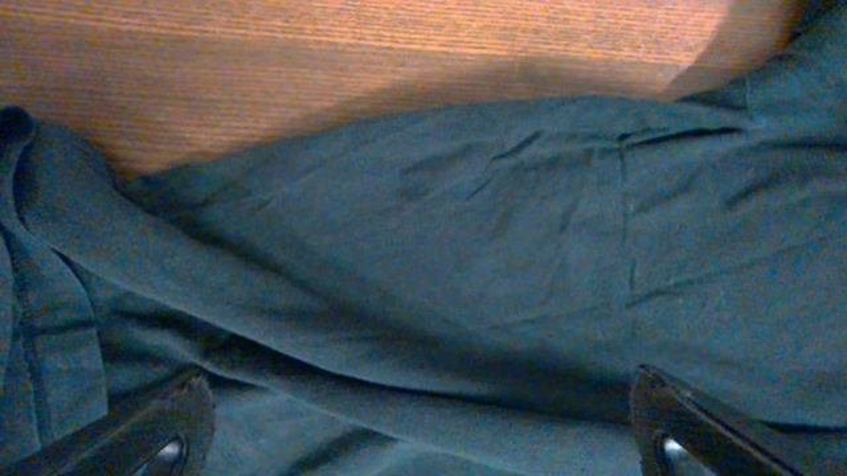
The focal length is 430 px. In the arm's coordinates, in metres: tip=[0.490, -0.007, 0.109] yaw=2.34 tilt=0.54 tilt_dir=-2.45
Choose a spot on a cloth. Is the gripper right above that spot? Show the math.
Cloth: pixel (418, 273)
Spot straight below the gripper: (411, 326)
Gap right in the picture ≈ 0.003 m
Gap up in the picture ≈ 0.026 m
Picture right, in the arm's axes = (cos(yaw), sin(yaw)) = (cos(2.34), sin(2.34)) = (-0.696, 0.718)
Picture up, in the arm's axes = (-sin(yaw), cos(yaw)) = (-0.718, -0.696)
Move = gap right * picture right + gap up * picture up = 0.003 * (-0.696, 0.718) + 0.026 * (-0.718, -0.696) = (-0.021, -0.016) m
Goal = tip + move = (0.490, -0.007) + (-0.021, -0.016) = (0.469, -0.023) m
Distance to move = sqrt((-0.021)^2 + (-0.016)^2) = 0.026 m
Lined up (within 0.02 m)? 0.026 >= 0.02, so no
